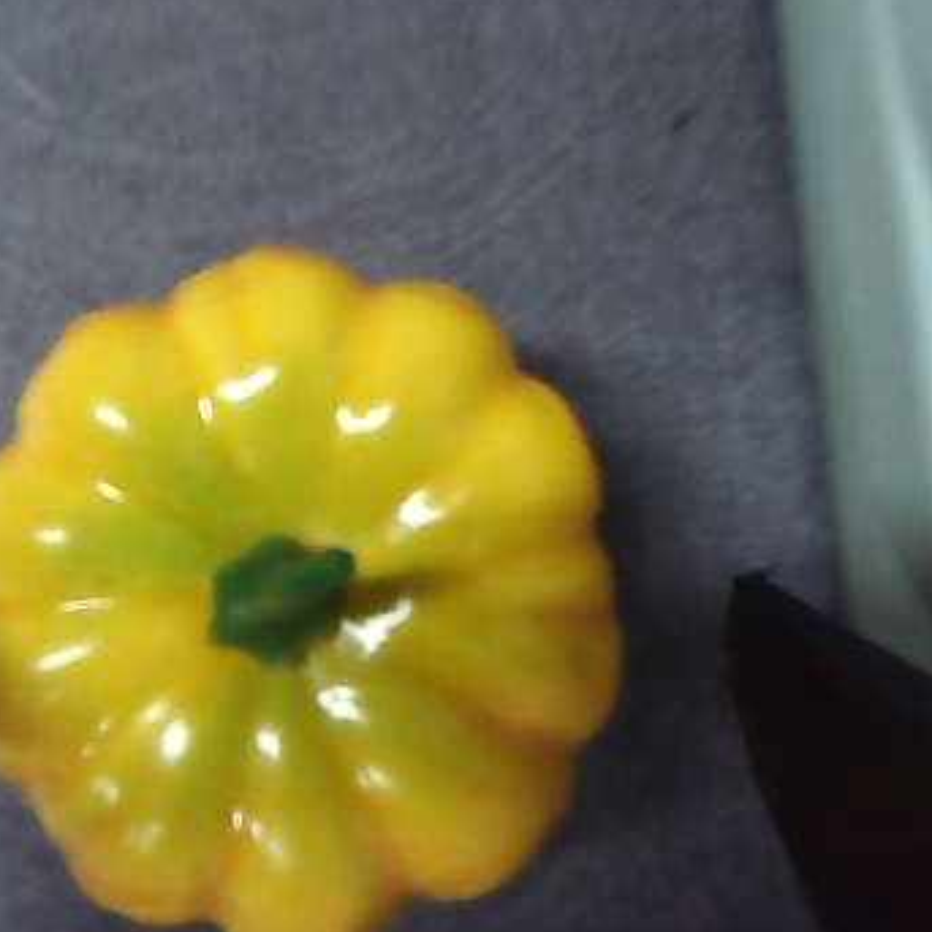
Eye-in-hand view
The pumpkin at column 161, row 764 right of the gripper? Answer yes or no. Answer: no
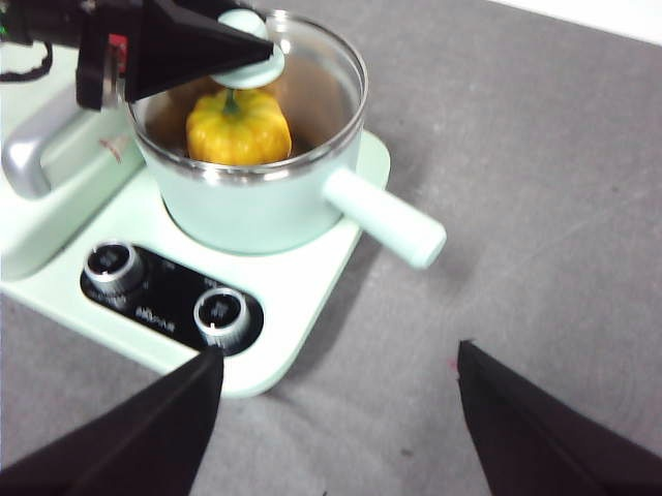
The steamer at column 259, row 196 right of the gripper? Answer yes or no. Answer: no
